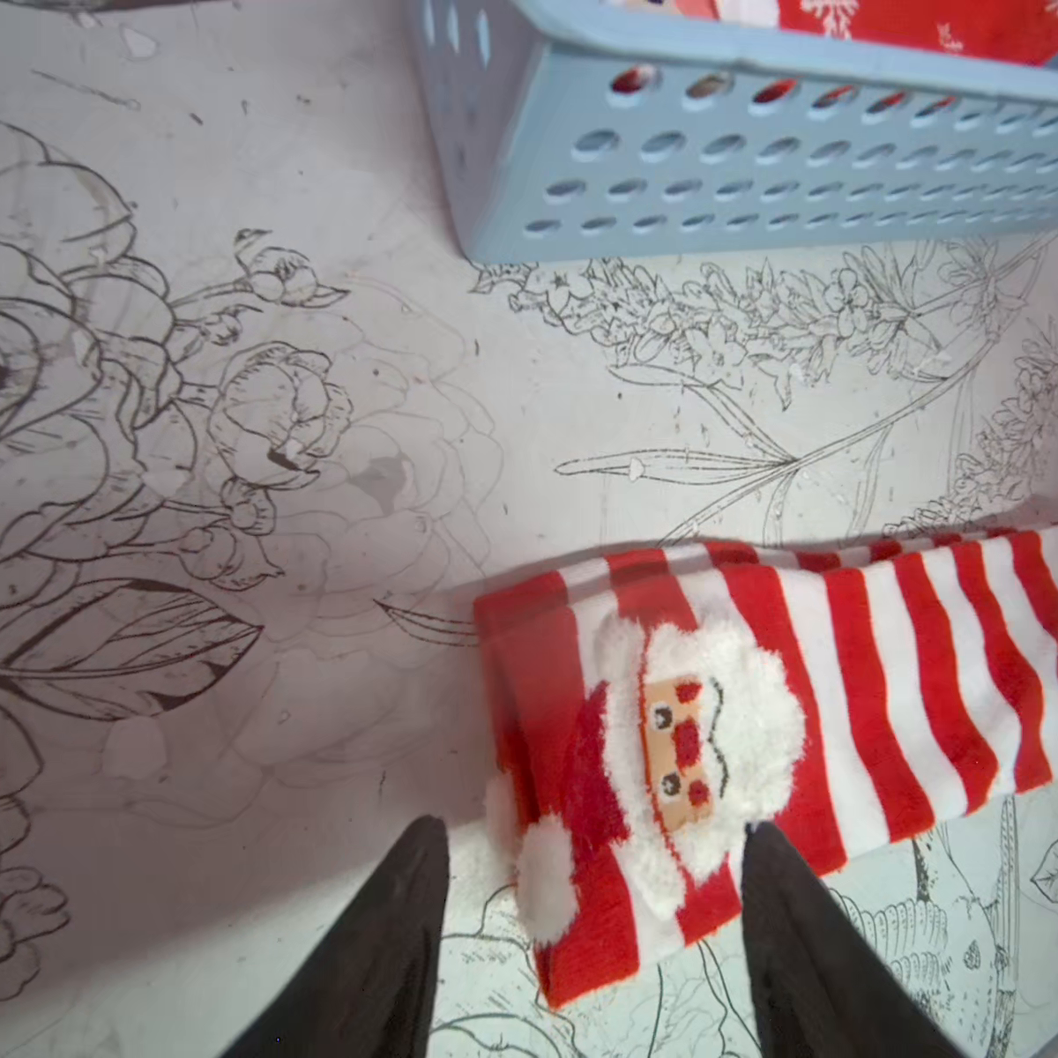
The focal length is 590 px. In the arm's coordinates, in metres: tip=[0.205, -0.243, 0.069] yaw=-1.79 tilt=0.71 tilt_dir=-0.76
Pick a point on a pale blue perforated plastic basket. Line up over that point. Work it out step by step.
Pale blue perforated plastic basket: pixel (912, 145)
Spot straight below the gripper: (519, 778)
Gap right in the image ≈ 0.077 m
Gap up in the image ≈ 0.135 m
Image right, in the arm's axes = (cos(yaw), sin(yaw)) = (cos(-1.79), sin(-1.79)) = (-0.217, -0.976)
Image up, in the arm's axes = (-sin(yaw), cos(yaw)) = (0.976, -0.217)
Move = gap right · image right + gap up · image up = 0.077 · (-0.217, -0.976) + 0.135 · (0.976, -0.217) = (0.115, -0.104) m
Target = tip + move = (0.205, -0.243) + (0.115, -0.104) = (0.320, -0.347) m
Distance to move = √(0.115² + (-0.104)²) = 0.155 m
Already lined up (within 0.02 m)? 0.155 ≥ 0.02, so no
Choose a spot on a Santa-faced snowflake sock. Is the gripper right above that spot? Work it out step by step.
Santa-faced snowflake sock: pixel (718, 689)
Spot straight below the gripper: (519, 778)
Gap right in the image ≈ 0.049 m
Gap up in the image ≈ 0.016 m
Image right, in the arm's axes = (cos(yaw), sin(yaw)) = (cos(-1.79), sin(-1.79)) = (-0.217, -0.976)
Image up, in the arm's axes = (-sin(yaw), cos(yaw)) = (0.976, -0.217)
Move = gap right · image right + gap up · image up = 0.049 · (-0.217, -0.976) + 0.016 · (0.976, -0.217) = (0.005, -0.051) m
Target = tip + move = (0.205, -0.243) + (0.005, -0.051) = (0.210, -0.294) m
Distance to move = √(0.005² + (-0.051)²) = 0.051 m
Lined up (within 0.02 m)? 0.051 ≥ 0.02, so no
